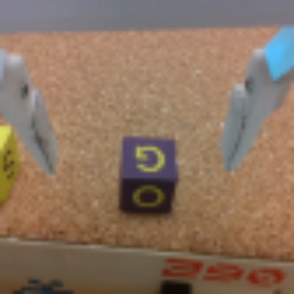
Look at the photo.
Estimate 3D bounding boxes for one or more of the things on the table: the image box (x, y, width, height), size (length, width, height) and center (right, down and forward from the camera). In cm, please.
- purple letter cube: [119, 136, 59, 78]; [3.6, 3.4, 3.6]; [0.0, 1.9, 24.3] cm

